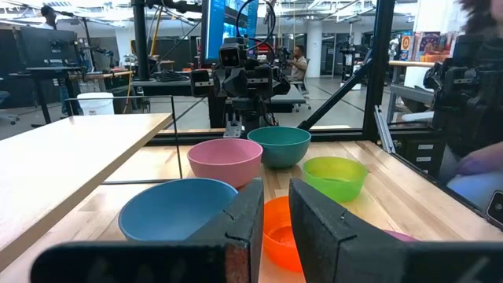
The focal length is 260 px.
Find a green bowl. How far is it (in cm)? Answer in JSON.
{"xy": [334, 174], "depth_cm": 53.6}
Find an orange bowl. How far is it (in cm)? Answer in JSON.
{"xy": [280, 247], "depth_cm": 29.4}
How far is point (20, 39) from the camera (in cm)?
367.8
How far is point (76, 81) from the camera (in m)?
4.228
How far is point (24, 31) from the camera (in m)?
3.695
